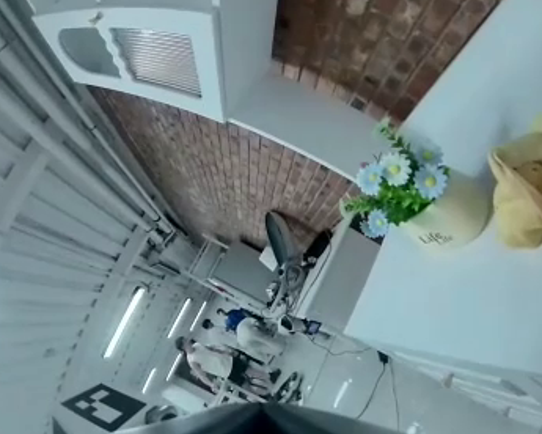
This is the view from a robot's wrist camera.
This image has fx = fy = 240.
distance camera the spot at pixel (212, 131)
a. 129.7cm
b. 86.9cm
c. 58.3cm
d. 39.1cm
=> a
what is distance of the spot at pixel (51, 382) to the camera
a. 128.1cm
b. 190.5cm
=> b
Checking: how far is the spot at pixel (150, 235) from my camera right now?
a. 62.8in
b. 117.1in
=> b
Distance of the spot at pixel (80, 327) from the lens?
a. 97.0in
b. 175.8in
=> a
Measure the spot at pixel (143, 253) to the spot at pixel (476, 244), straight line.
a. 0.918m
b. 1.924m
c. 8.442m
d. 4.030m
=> d
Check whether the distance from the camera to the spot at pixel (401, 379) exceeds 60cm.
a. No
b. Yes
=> b
